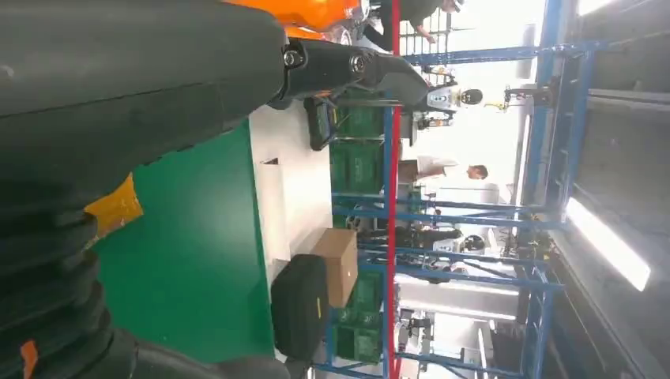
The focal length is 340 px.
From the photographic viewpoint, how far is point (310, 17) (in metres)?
0.558

